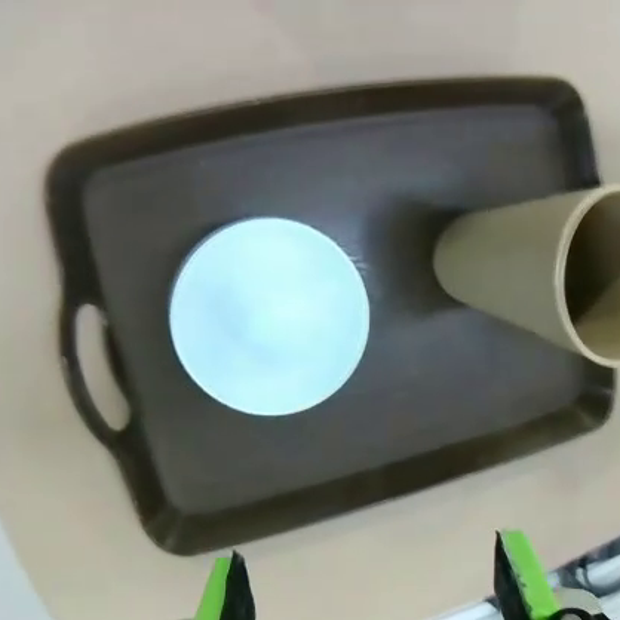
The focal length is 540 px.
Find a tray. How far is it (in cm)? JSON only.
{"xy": [456, 392], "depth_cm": 43.4}
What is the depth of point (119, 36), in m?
0.283
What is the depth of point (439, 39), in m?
0.354
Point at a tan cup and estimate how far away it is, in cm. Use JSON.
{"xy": [598, 233], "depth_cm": 29.2}
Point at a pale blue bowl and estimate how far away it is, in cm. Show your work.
Location: (267, 315)
Endpoints: (169, 316), (368, 316)
Span in pixels = 368 − 169 = 199 px
Physical span ≈ 12.0 cm
Depth = focal length × physical span / span in pixels = 540 × 12.0 / 199 = 32.6 cm
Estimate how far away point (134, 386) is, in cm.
34.4
